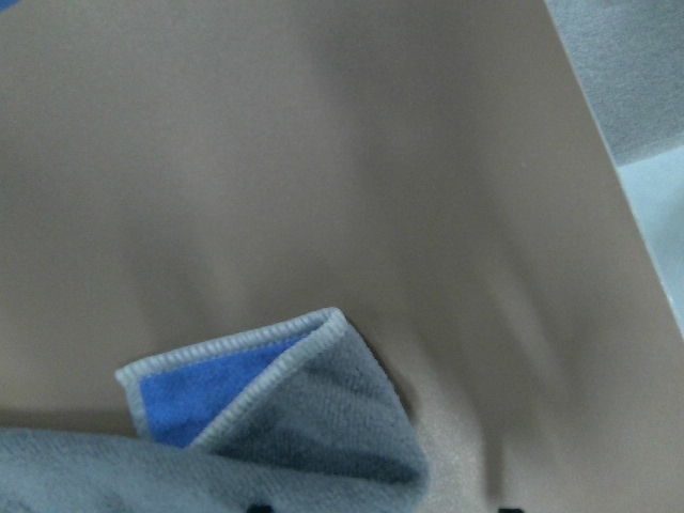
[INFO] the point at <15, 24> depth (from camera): 160 mm
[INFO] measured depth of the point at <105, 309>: 168 mm
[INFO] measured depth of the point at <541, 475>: 163 mm
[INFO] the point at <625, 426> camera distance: 159 mm
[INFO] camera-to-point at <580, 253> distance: 154 mm
